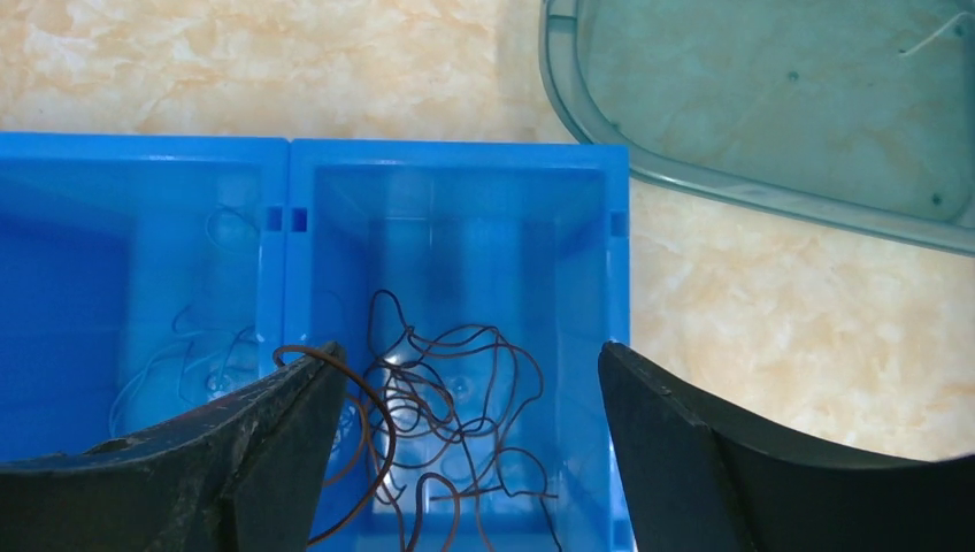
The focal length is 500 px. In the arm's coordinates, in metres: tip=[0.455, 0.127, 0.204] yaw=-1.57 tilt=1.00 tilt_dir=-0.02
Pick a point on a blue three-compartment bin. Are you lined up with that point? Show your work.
Blue three-compartment bin: at (201, 250)
Where the gripper would land if lowered vertically: (468, 345)
Offset right in the picture ≈ -0.173 m
Offset up in the picture ≈ 0.060 m
Picture right, in the arm's axes = (cos(yaw), sin(yaw)) = (cos(-1.57), sin(-1.57)) = (0.001, -1.000)
Picture up, in the arm's axes = (-sin(yaw), cos(yaw)) = (1.000, 0.001)
Move = offset right · picture right + offset up · picture up = -0.173 · (0.001, -1.000) + 0.060 · (1.000, 0.001) = (0.060, 0.173) m
Goal = tip + move = (0.455, 0.127) + (0.060, 0.173) = (0.515, 0.300) m
Distance to move = √(0.060² + 0.173²) = 0.183 m
Lined up (within 0.02 m)? 0.183 ≥ 0.02, so no
